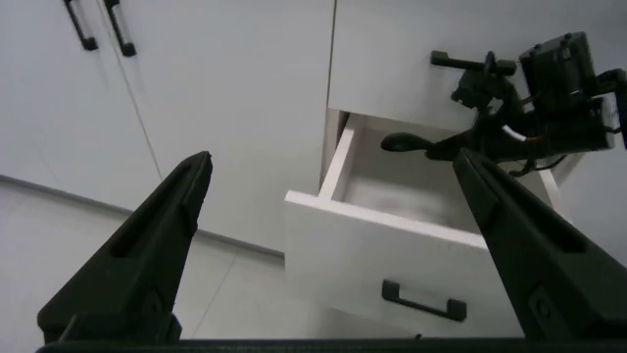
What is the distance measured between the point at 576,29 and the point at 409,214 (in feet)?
1.142

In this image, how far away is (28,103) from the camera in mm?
702

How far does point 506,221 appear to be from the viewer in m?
0.097

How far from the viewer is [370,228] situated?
1.190 feet

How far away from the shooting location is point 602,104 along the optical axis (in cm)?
29.2

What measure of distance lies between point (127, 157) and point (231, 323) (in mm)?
451

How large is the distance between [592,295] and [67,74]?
79.4cm

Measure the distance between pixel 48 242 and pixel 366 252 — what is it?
0.940m

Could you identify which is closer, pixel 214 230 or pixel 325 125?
pixel 325 125

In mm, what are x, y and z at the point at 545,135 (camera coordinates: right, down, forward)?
(242, -46, 329)

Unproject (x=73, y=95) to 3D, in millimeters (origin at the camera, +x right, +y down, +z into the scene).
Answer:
(-476, -170, 648)

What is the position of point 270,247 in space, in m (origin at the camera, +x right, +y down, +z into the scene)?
(-0.096, 0.165, 0.787)

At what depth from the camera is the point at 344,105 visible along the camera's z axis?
0.506 meters

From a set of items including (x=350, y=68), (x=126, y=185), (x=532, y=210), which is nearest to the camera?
(x=532, y=210)

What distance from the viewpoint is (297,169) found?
61.2cm

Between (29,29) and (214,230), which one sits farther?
(214,230)

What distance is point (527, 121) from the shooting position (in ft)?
1.137

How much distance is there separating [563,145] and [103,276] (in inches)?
15.44

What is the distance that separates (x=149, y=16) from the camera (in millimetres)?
496

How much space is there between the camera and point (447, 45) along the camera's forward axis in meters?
0.414

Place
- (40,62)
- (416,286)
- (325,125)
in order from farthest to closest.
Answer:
(40,62) > (325,125) > (416,286)

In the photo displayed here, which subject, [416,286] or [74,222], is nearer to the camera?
[416,286]

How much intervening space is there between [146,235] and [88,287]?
19mm
